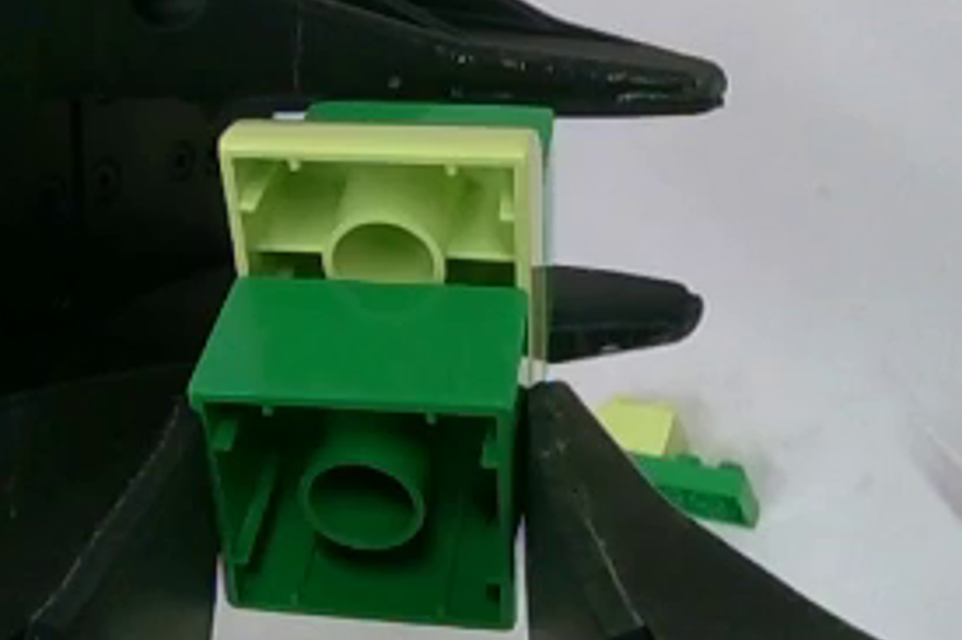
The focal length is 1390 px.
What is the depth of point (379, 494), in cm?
13.9
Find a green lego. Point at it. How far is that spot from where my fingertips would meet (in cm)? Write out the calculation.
Where the fingertips would meet: pixel (374, 412), depth ≈ 14.9 cm
Green lego: pixel (358, 400), depth ≈ 13.0 cm
Ahead = object depth - fingertip depth = 13.0 - 14.9 = -1.9 cm
Right of the fingertips ≈ -0.1 cm
Down from the fingertips ≈ -0.4 cm
Straight-line distance = √(ahead² + right² + down²) = √((-1.9)² + (-0.1)² + (-0.4)²) = 1.9 cm
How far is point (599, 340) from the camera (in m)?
0.201
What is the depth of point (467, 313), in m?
0.141
